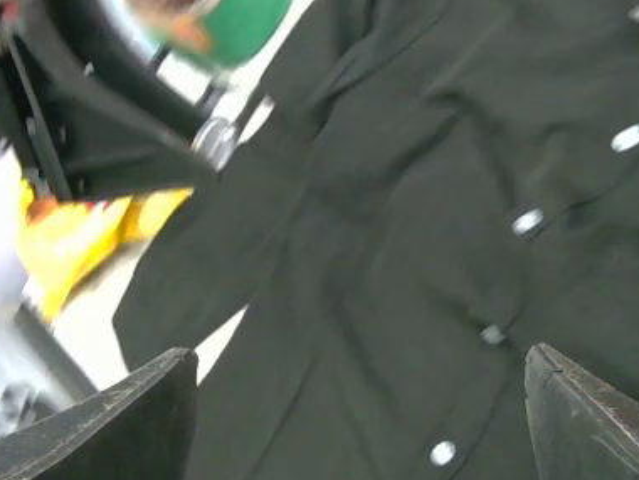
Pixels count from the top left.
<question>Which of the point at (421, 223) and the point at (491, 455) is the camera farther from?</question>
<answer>The point at (421, 223).</answer>
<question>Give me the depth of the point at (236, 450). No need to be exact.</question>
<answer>Approximately 50 centimeters.</answer>
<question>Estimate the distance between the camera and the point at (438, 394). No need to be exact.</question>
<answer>Approximately 41 centimeters.</answer>
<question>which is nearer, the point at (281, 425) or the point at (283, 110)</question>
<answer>The point at (281, 425).</answer>
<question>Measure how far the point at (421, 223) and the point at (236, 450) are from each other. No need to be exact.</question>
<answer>Approximately 22 centimeters.</answer>
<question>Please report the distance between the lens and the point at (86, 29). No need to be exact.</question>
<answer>Approximately 38 centimeters.</answer>
